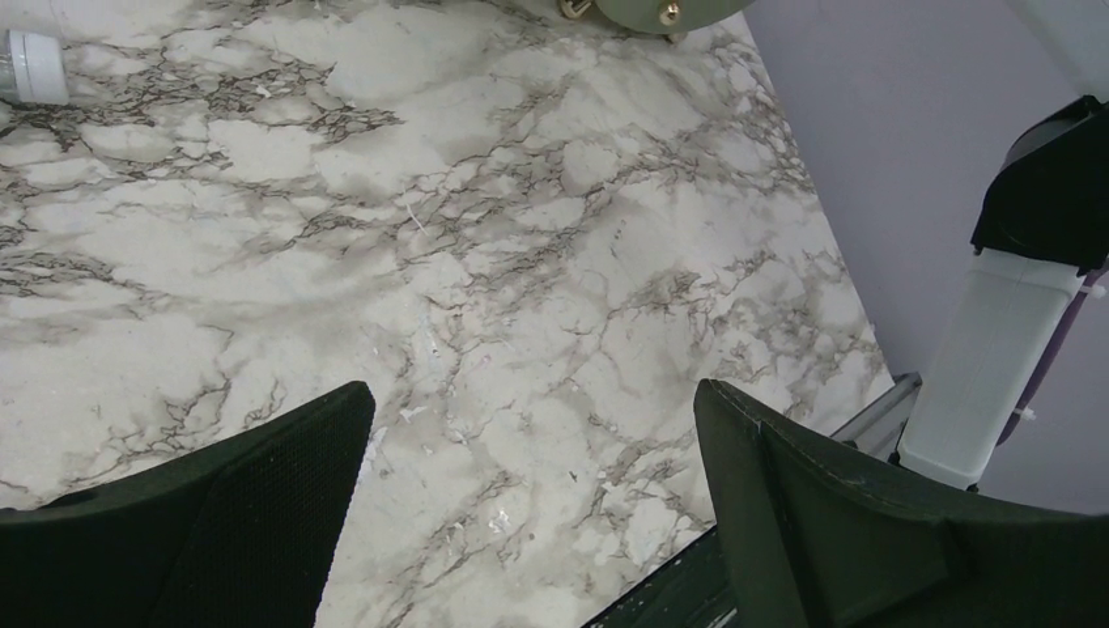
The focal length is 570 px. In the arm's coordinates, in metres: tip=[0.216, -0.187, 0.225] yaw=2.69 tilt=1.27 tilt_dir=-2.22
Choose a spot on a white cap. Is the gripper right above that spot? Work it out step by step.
White cap: at (35, 49)
Spot straight below the gripper: (334, 462)
Offset right in the picture ≈ -0.162 m
Offset up in the picture ≈ 0.171 m
Picture right, in the arm's axes = (cos(yaw), sin(yaw)) = (cos(2.69), sin(2.69)) = (-0.900, 0.436)
Picture up, in the arm's axes = (-sin(yaw), cos(yaw)) = (-0.436, -0.900)
Move = offset right × picture right + offset up × picture up = -0.162 × (-0.900, 0.436) + 0.171 × (-0.436, -0.900) = (0.071, -0.225) m
New position = tip + move = (0.216, -0.187) + (0.071, -0.225) = (0.287, -0.412) m
Distance to move = √(0.071² + (-0.225)²) = 0.236 m
Lined up (within 0.02 m)? 0.236 ≥ 0.02, so no
